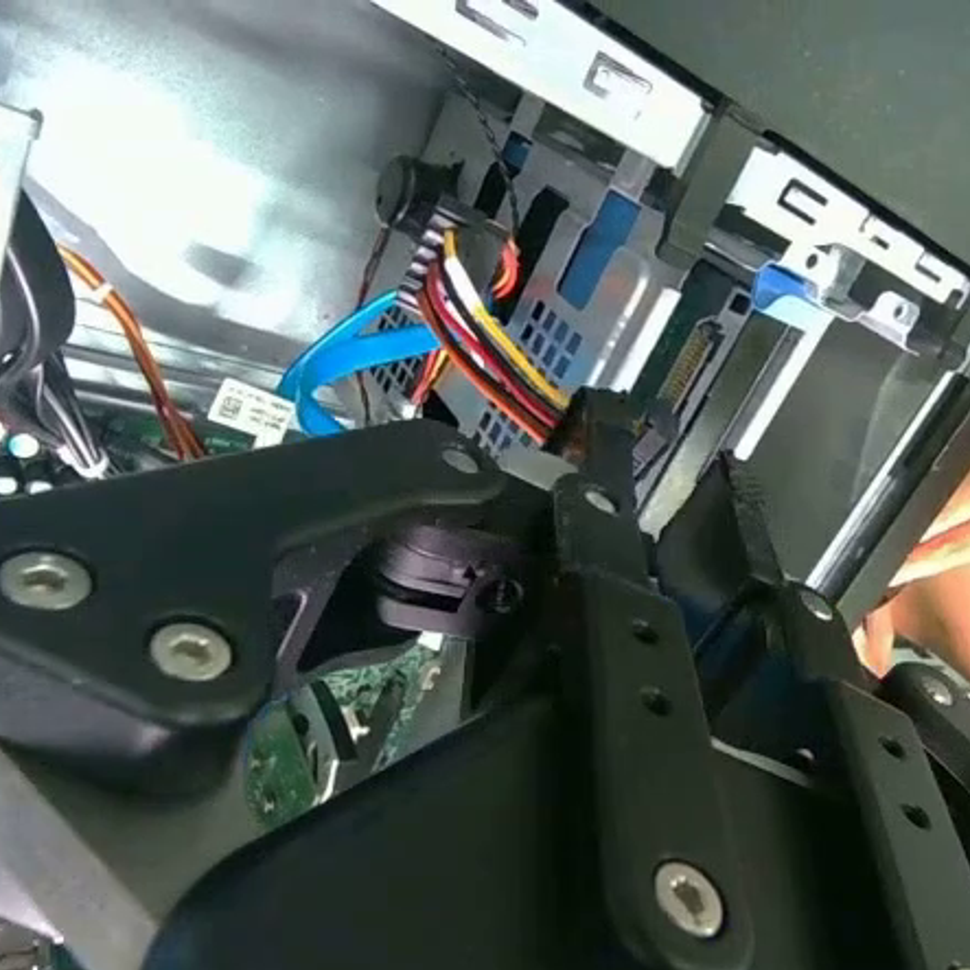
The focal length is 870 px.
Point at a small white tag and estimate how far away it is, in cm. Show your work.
Location: (250, 410)
Endpoints: (218, 396), (285, 429)
Span in pixels = √((285 − 218)² + (429 − 396)²) = 75 px
Actual span ≈ 2.1 cm
Distance = focal length × actual span / span in pixels = 870 × 2.1 / 75 = 24.4 cm
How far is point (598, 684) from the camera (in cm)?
8.0
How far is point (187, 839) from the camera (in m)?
0.063
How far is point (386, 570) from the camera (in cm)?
10.5
